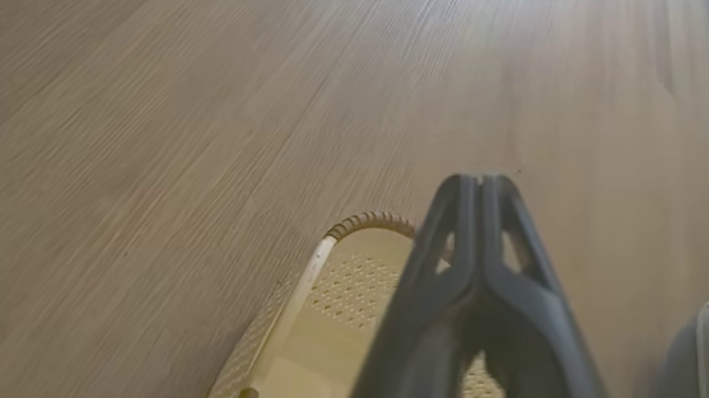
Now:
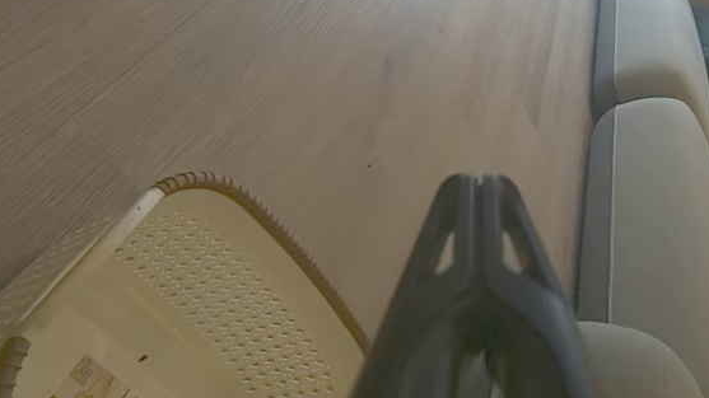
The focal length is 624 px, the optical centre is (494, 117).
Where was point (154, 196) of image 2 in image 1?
[328, 244]
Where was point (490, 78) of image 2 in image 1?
[613, 58]
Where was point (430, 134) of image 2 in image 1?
[569, 128]
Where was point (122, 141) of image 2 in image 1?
[295, 206]
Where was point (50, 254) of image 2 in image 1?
[260, 316]
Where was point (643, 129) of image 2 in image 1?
out of view
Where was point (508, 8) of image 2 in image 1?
out of view
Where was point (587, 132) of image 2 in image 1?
out of view
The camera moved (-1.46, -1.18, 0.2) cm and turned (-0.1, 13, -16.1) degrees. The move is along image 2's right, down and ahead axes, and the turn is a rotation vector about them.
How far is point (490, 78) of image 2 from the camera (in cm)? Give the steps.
In image 1: (613, 58)
Lens distortion: small
With the camera's turn undone = (613, 58) rotated by (0.1, -13, 16.1) degrees = (483, 73)
Disparity in x = 483 − 490 = -7 px, too small to triangulate
Depth by eye ≈ 139.1 cm
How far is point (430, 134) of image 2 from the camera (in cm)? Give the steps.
In image 1: (569, 128)
Lens distortion: small
With the camera's turn undone = (569, 128) rotated by (0.1, -13, 16.1) degrees = (423, 127)
Disparity in x = 423 − 430 = -7 px, too small to triangulate
Depth by eye ≈ 108.1 cm
